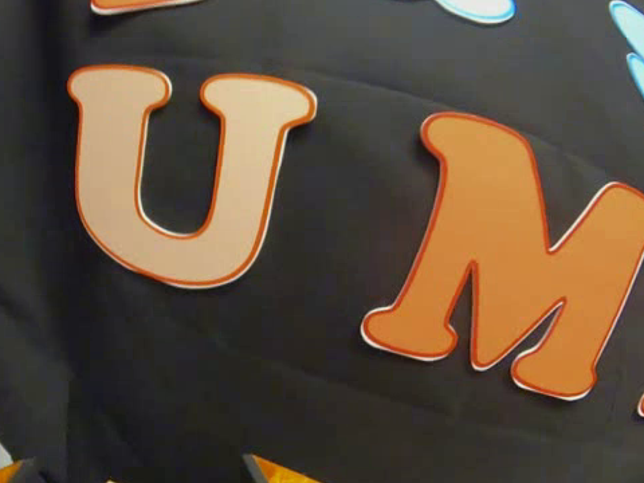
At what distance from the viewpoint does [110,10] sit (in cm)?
46.0

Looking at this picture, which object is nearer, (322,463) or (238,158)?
(238,158)

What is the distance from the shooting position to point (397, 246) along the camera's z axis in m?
0.480

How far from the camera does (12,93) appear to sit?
19.49 inches

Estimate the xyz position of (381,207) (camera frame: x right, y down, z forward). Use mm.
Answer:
(68, -42, 476)

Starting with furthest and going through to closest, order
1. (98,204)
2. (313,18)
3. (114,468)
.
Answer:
(114,468), (98,204), (313,18)

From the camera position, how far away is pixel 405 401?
51.1cm

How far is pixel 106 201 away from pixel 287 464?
1.607 feet

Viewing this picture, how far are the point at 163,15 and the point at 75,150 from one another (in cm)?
25.0

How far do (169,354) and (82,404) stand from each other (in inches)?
9.65

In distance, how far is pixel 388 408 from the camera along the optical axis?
514 mm

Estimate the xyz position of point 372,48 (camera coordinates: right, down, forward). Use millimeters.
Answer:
(81, -245, 455)

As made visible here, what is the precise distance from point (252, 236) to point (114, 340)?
0.276m

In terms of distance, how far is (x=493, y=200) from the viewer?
46.5 cm

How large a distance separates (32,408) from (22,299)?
26.9 cm

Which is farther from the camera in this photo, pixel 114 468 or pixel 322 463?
pixel 114 468

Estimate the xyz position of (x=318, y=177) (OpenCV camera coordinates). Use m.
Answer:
(-0.001, -0.079, 0.475)

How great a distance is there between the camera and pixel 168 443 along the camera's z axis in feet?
1.830

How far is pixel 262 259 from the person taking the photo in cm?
49.5

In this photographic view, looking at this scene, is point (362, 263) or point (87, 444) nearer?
point (362, 263)

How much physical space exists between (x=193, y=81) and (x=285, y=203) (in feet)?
0.650

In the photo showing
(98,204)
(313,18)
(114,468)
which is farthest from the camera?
(114,468)

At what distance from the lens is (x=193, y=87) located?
47.2 centimetres
